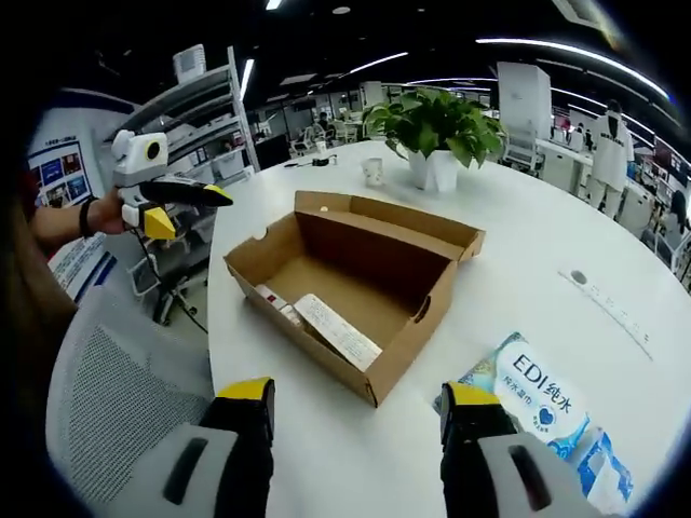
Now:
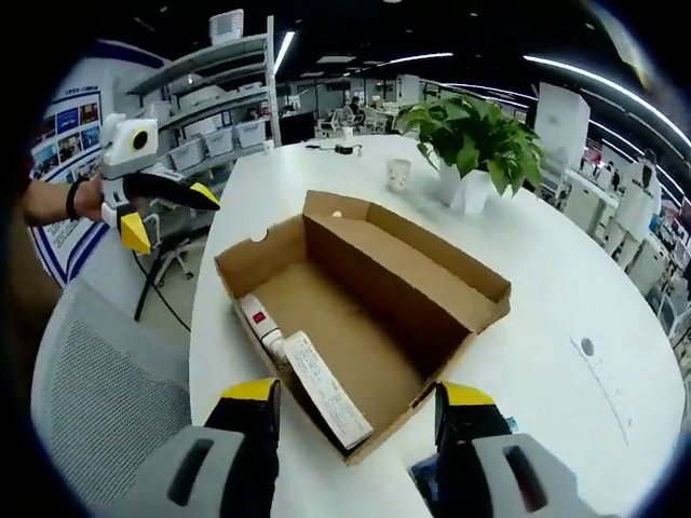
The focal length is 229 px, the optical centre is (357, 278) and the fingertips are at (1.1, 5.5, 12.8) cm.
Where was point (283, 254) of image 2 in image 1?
[283, 250]
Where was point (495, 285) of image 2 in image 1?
[470, 234]
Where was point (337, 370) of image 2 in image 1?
[345, 315]
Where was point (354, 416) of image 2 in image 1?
[366, 344]
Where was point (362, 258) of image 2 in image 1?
[352, 231]
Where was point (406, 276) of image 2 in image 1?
[393, 235]
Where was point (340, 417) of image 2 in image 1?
[354, 347]
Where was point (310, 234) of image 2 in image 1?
[304, 227]
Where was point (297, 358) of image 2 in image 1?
[309, 312]
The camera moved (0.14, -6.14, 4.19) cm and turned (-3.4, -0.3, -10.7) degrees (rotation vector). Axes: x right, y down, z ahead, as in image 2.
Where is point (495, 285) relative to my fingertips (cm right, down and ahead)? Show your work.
Match in image 1: (470, 234)
Lens distortion: too large to triangulate
Estimated depth ~ 29.5 cm
Right of the camera ~ 20.4 cm
Down from the camera ~ 1.0 cm
From the fingertips = (right, down, depth) - fingertips = (20.4, 1.0, 29.5) - (1.1, 5.5, 12.8) = (19.3, -4.5, 16.7) cm
Between the fingers? no
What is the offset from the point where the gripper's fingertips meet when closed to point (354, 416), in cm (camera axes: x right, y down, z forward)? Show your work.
Match in image 1: (366, 344)
Lens distortion: too large to triangulate
Estimated depth ~ 15.9 cm
Right of the camera ~ -0.2 cm
Down from the camera ~ 11.0 cm
From the fingertips = (right, down, depth) - fingertips = (-0.2, 11.0, 15.9) - (1.1, 5.5, 12.8) = (-1.3, 5.5, 3.1) cm
Between the fingers? no
